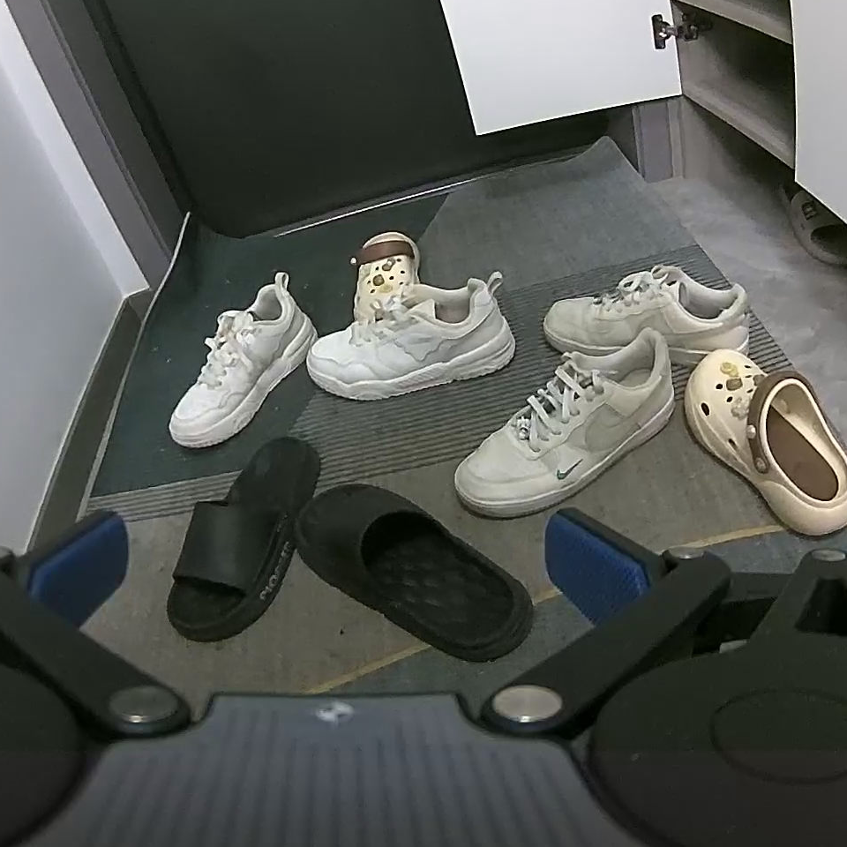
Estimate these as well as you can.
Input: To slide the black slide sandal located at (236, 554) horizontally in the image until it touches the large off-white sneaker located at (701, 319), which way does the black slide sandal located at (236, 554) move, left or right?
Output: right
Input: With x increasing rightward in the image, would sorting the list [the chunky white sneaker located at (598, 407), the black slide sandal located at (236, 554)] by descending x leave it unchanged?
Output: yes
